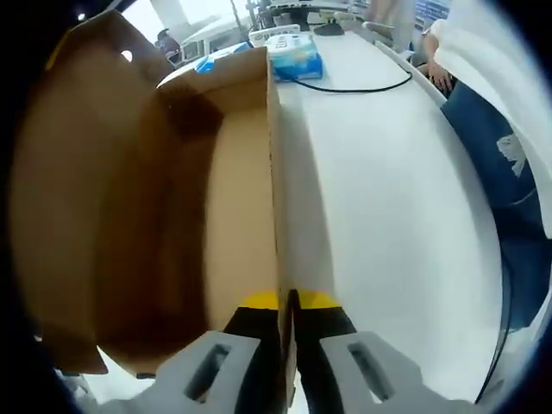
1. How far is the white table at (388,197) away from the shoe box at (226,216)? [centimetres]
approx 15.3 cm
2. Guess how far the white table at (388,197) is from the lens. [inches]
Approximately 6.0 in.
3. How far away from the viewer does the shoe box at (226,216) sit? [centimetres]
Roughly 16.2 cm from the viewpoint.
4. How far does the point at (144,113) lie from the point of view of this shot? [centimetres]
I'd say 14.1 cm.
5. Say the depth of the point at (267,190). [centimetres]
Looks like 16.4 cm.
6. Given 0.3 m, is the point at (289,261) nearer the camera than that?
yes
